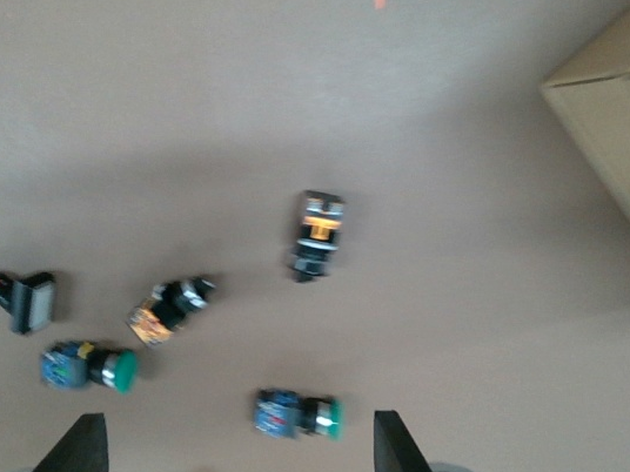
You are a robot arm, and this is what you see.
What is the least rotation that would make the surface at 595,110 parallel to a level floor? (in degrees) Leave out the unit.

90

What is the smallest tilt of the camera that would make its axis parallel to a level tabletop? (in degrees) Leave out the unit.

76

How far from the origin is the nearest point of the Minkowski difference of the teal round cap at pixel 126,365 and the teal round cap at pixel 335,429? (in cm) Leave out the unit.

18

